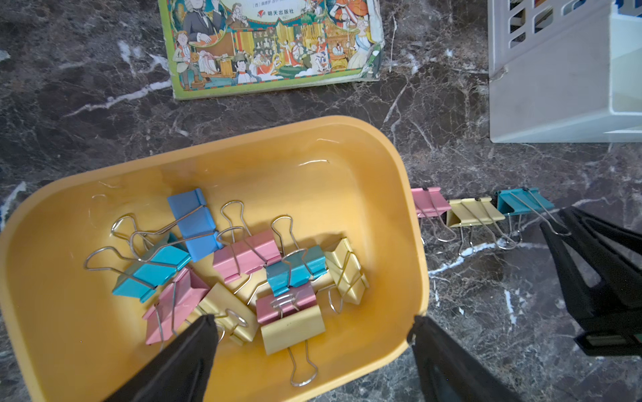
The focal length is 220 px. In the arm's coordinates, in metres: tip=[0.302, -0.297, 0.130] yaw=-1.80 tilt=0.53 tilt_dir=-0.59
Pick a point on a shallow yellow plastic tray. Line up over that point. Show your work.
Shallow yellow plastic tray: at (322, 171)
Going straight down, the gripper lands at: (291, 268)
Offset right in the image ≈ 0.030 m
Offset up in the image ≈ 0.079 m
Image right, in the arm's axes = (cos(yaw), sin(yaw)) = (cos(-1.80), sin(-1.80)) = (-0.227, -0.974)
Image up, in the arm's axes = (-sin(yaw), cos(yaw)) = (0.974, -0.227)
Move = offset right × image right + offset up × image up = 0.030 × (-0.227, -0.974) + 0.079 × (0.974, -0.227) = (0.070, -0.047) m
New position = tip + move = (0.302, -0.297) + (0.070, -0.047) = (0.372, -0.344) m
Distance to move = √(0.070² + (-0.047)²) = 0.084 m
Already lined up (within 0.02 m)? 0.084 ≥ 0.02, so no
